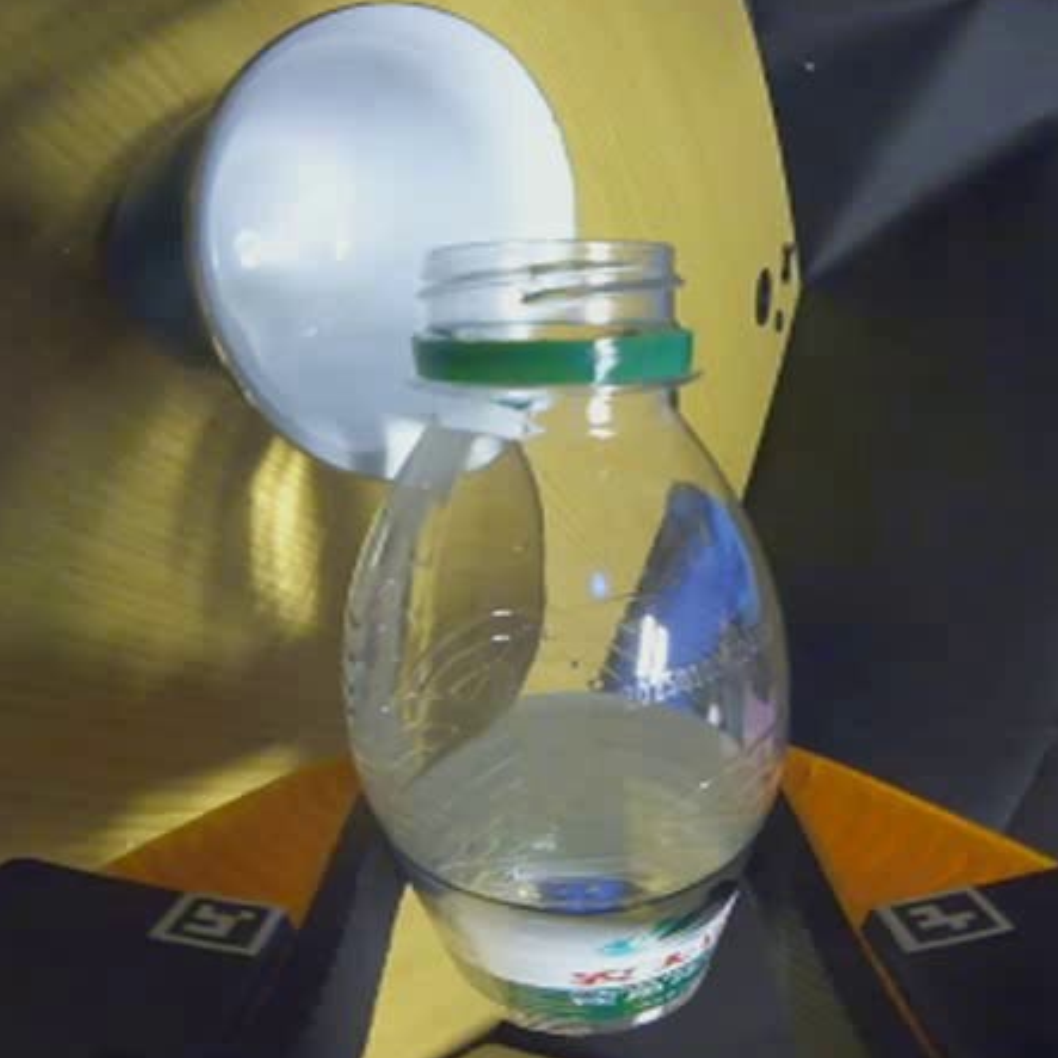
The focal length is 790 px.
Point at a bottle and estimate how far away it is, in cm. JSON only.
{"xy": [560, 614], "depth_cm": 9.3}
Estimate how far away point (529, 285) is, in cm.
8.7
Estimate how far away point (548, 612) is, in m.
0.093
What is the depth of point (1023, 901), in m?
0.073
